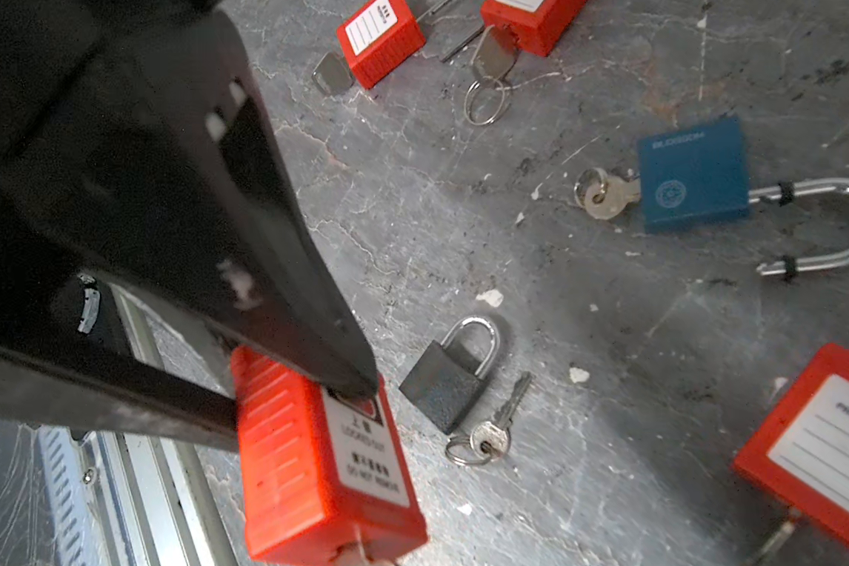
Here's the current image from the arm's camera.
The translation of the key at pixel <491, 434> that puts it where the black padlock at pixel <441, 388> is, in camera coordinates, is 2.1 cm to the left, 1.8 cm up and 0.6 cm forward.
If the labelled red padlock at pixel <328, 493> were picked up and set down at the key, it would have traveled across the image to the right.
Along the camera's depth axis, the labelled red padlock at pixel <328, 493> relative to the key is closer.
